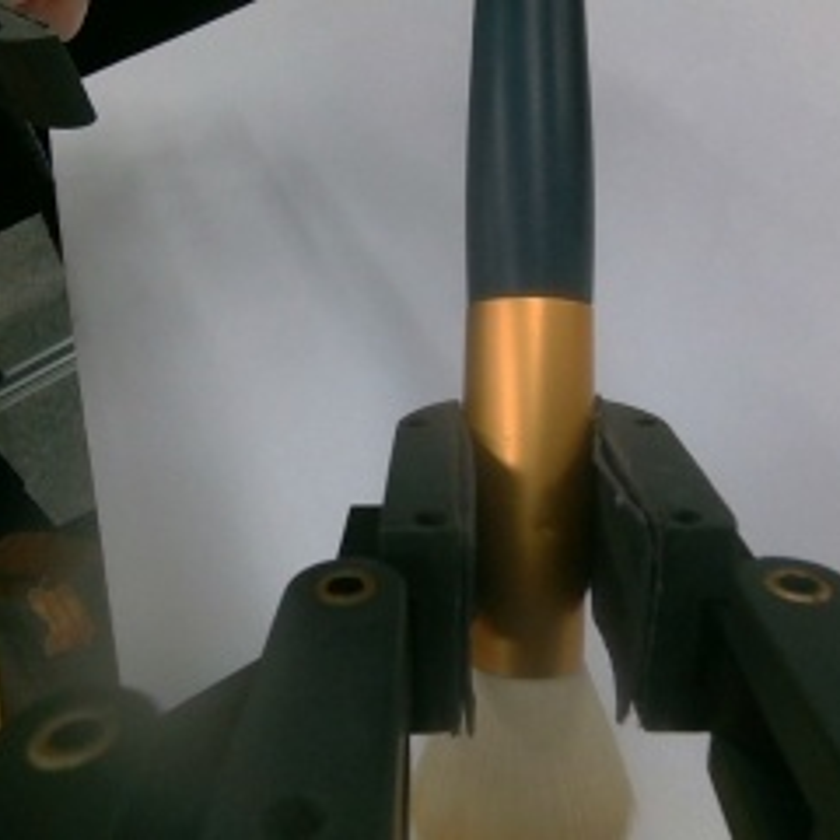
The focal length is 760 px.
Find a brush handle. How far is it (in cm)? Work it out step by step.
Position in the image: (526, 82)
Opposite edges: (470, 150), (589, 150)
Apparent size = 589 - 470 = 119 px
Actual size ≈ 1.3 cm
Distance from the camera = focal length * actual size / apparent size = 760 * 1.3 / 119 = 8.3 cm
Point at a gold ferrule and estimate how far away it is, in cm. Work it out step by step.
Position in the image: (526, 365)
Opposite edges: (530, 299), (530, 673)
Apparent size = 673 - 299 = 374 px
Actual size ≈ 4.2 cm
Distance from the camera = focal length * actual size / apparent size = 760 * 4.2 / 374 = 8.5 cm
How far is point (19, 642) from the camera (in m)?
0.323
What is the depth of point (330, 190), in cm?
31.7
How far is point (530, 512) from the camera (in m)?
0.083
